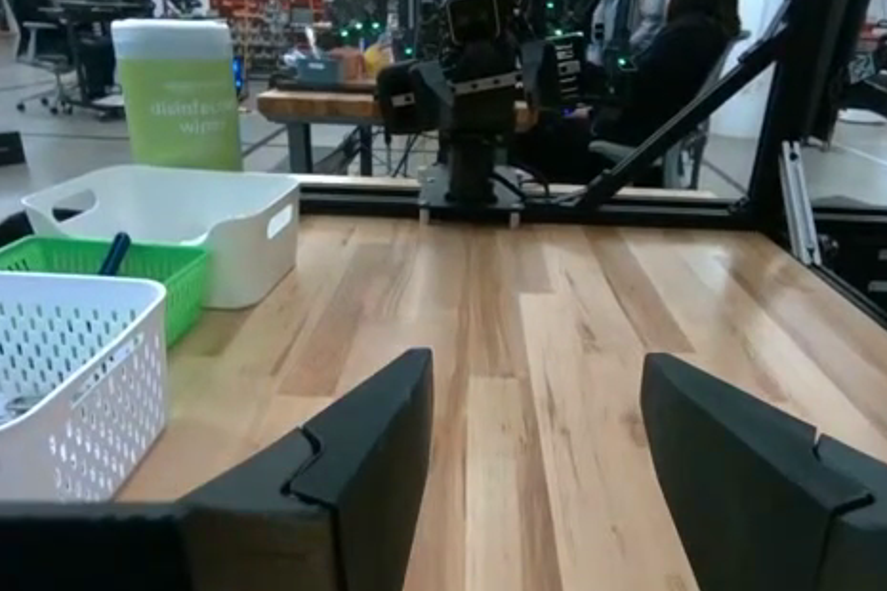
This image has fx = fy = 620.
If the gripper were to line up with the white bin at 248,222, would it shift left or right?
left
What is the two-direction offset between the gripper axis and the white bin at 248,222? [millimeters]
179 left, 54 down
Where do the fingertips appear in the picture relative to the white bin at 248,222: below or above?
below
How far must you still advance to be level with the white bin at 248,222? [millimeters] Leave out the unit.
329
